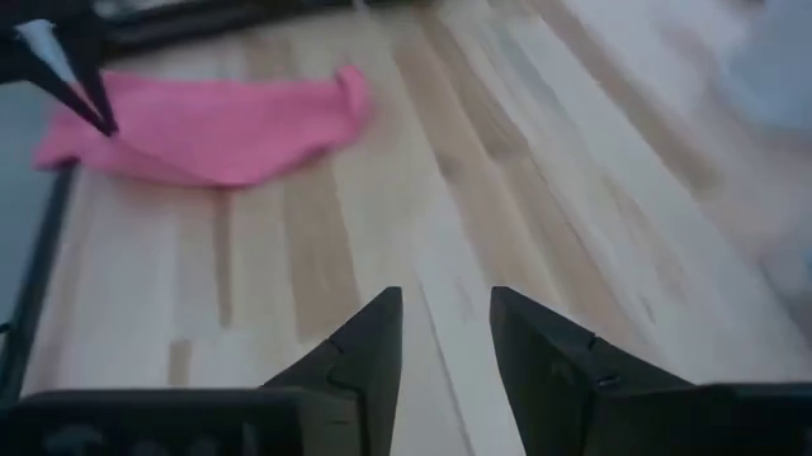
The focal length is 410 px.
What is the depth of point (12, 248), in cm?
33.0
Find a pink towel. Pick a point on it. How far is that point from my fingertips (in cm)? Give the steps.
Where the fingertips would meet: pixel (449, 299), depth ~ 10.9 cm
Pink towel: pixel (221, 132), depth ~ 37.6 cm
Forward = object depth - fingertip depth = 37.6 - 10.9 = 26.7 cm
Right of the fingertips ~ -18.3 cm
Down from the fingertips ~ -10.8 cm
Straight-line distance = sqrt(forward**2 + right**2 + down**2) = sqrt(26.7**2 + (-18.3)**2 + (-10.8)**2) = 34.1 cm
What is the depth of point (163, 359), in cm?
27.3
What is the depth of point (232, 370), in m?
0.266
